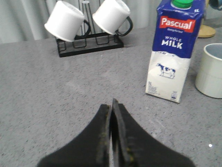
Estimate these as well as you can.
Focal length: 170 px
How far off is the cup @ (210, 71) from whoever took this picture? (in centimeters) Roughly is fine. 34 cm
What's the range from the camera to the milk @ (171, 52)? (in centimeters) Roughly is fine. 31 cm
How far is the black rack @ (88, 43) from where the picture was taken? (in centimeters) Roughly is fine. 63 cm
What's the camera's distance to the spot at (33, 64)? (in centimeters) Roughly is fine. 53 cm
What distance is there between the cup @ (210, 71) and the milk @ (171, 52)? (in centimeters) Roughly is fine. 10 cm
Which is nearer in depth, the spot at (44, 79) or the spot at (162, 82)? the spot at (162, 82)
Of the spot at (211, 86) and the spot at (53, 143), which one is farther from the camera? the spot at (211, 86)
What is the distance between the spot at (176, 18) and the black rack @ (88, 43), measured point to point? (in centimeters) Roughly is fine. 40 cm
